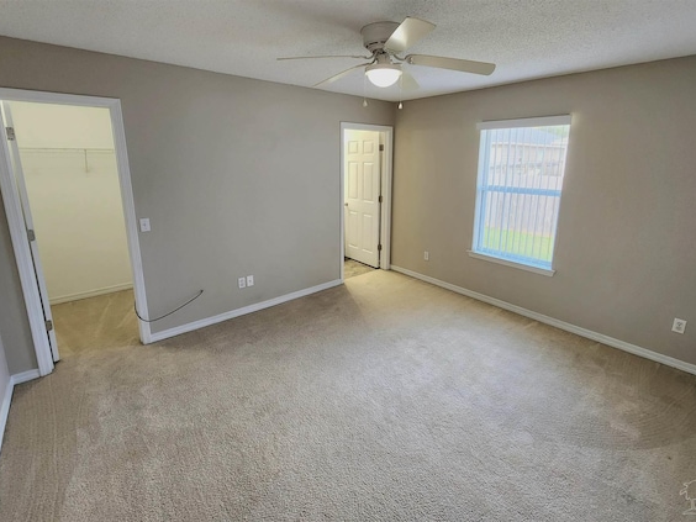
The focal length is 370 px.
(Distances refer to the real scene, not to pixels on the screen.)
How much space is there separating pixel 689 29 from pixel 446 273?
3.13 metres

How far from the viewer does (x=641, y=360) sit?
306cm

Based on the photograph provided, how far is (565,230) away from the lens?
3.48m

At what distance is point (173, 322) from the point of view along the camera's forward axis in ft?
11.7

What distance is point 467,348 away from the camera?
10.8 ft

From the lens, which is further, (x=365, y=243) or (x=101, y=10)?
(x=365, y=243)

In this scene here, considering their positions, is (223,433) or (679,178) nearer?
(223,433)

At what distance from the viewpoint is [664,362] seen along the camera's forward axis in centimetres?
301

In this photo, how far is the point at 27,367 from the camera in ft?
9.44

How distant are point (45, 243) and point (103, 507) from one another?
3.53m

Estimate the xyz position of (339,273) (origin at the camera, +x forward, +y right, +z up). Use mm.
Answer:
(4909, -105, -164)

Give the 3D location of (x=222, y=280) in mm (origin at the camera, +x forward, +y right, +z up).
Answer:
(3830, -1297, -204)

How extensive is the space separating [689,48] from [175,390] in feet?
14.1

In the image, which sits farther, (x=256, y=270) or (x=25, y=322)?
(x=256, y=270)

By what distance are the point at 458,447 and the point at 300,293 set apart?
109 inches

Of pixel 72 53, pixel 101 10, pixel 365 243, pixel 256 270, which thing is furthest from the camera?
pixel 365 243

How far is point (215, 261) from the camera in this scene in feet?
12.2

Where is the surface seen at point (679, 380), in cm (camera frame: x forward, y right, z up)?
(278, 255, -92)

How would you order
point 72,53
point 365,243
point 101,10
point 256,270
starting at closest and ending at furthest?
point 101,10 → point 72,53 → point 256,270 → point 365,243

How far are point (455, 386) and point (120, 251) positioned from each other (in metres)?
4.28

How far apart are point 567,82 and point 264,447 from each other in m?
3.82

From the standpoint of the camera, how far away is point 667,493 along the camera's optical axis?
6.11ft

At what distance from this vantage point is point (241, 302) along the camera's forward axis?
4.02 m
